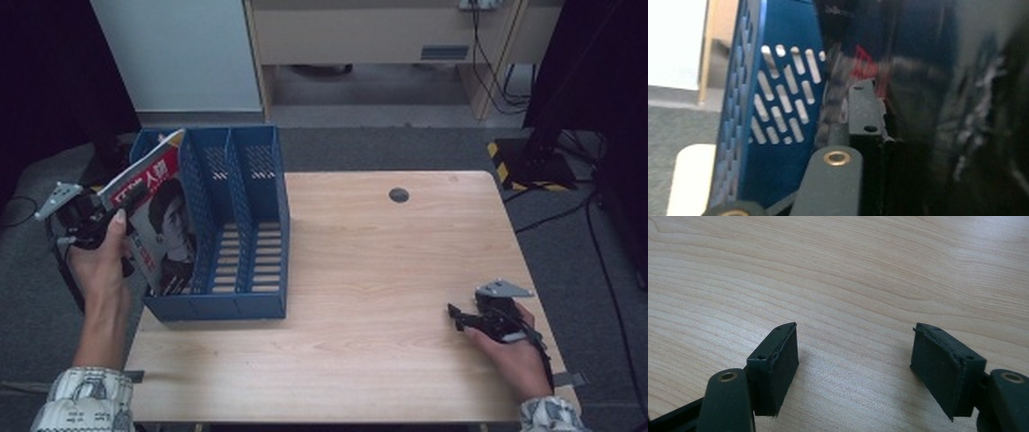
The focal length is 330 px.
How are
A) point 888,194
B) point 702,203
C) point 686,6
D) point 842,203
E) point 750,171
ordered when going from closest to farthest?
point 842,203 < point 888,194 < point 750,171 < point 702,203 < point 686,6

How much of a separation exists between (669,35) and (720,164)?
1371 mm

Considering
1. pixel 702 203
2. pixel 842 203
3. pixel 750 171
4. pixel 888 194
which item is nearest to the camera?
pixel 842 203

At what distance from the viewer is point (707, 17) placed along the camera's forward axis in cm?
137.6

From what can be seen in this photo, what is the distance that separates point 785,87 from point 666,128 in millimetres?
1342

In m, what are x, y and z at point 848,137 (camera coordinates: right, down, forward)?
(0.003, 0.008, 0.085)

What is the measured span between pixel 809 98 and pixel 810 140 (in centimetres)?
4.2

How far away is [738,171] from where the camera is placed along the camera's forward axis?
138mm

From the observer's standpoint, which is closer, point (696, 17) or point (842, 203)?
point (842, 203)

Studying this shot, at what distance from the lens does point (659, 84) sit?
149.8cm

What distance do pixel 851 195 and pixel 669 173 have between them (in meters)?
1.319

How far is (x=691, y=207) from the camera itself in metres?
0.361

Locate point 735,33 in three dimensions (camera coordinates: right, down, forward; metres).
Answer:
(-0.066, -0.048, 0.209)

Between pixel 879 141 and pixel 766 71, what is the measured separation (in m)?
0.165

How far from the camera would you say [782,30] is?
22.0 cm

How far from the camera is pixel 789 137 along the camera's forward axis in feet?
0.896

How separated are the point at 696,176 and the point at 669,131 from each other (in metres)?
1.123

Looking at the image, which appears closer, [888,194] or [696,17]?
[888,194]

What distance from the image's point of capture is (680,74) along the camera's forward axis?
149.7 centimetres

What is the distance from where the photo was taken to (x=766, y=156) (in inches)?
10.86

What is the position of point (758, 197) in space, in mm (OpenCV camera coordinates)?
(-70, 79, 296)

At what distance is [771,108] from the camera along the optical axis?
0.253m

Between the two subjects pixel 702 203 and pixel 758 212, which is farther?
pixel 702 203
